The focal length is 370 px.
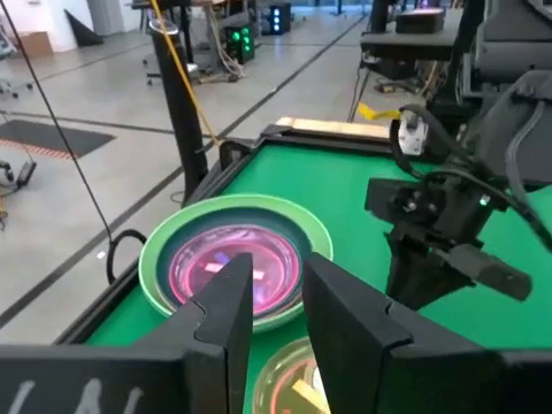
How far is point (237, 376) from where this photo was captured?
7.0 centimetres

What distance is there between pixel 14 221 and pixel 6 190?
49.6 centimetres

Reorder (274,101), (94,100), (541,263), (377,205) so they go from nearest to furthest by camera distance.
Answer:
(377,205)
(541,263)
(274,101)
(94,100)

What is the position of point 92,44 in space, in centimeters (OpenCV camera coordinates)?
(-316.1, -280.9, 613.9)

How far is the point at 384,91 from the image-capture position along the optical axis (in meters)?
3.75

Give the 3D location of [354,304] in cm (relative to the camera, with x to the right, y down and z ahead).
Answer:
(1.5, 1.9, 7.4)

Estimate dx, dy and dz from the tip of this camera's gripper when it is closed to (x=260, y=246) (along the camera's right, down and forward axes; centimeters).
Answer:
(-2.2, 3.4, 39.5)

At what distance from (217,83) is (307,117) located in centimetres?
159.3

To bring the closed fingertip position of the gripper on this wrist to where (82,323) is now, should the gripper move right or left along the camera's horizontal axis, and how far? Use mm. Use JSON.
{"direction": "left", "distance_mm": 235}

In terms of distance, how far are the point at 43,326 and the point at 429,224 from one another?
169.1 centimetres

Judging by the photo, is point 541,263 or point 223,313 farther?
point 541,263

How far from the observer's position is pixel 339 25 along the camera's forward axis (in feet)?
21.29

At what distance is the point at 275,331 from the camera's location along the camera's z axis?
436 millimetres

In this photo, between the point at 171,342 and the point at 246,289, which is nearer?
the point at 171,342

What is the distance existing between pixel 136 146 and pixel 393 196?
3003mm

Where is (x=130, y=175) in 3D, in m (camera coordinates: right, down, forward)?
(-1.052, -0.229, 2.606)

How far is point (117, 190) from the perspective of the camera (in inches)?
96.03

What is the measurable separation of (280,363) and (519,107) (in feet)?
1.03

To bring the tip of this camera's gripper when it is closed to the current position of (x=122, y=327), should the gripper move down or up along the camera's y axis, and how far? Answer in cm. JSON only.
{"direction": "down", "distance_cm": 12.9}

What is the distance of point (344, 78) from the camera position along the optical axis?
4.18m

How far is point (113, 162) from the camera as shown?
2.78 m

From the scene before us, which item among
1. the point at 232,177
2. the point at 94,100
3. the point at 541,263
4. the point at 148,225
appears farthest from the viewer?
the point at 94,100

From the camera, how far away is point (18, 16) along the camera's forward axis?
512.3 cm

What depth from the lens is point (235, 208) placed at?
0.55 m

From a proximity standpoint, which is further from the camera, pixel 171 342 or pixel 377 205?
pixel 377 205

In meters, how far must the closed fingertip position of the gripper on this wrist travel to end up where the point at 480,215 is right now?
0.25

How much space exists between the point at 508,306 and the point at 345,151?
453mm
